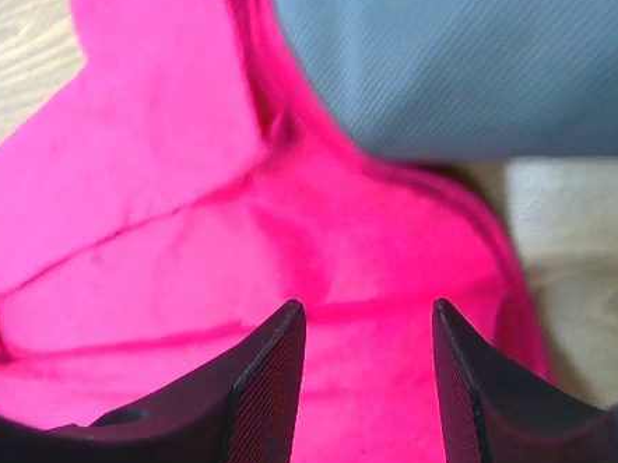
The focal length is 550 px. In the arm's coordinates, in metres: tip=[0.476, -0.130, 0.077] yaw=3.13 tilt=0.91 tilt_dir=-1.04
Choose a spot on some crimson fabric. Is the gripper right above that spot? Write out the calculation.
Crimson fabric: pixel (181, 193)
Going straight down, the gripper lands at: (456, 277)
Error right in the image ≈ -0.096 m
Error up in the image ≈ 0.030 m
Image right, in the arm's axes = (cos(yaw), sin(yaw)) = (cos(3.13), sin(3.13)) = (-1.000, 0.012)
Image up, in the arm's axes = (-sin(yaw), cos(yaw)) = (-0.012, -1.000)
Move = error right × image right + error up × image up = -0.096 × (-1.000, 0.012) + 0.030 × (-0.012, -1.000) = (0.096, -0.031) m
Goal = tip + move = (0.476, -0.130) + (0.096, -0.031) = (0.572, -0.161) m
Distance to move = √(0.096² + (-0.031)²) = 0.101 m
Lined up (within 0.02 m)? 0.101 ≥ 0.02, so no
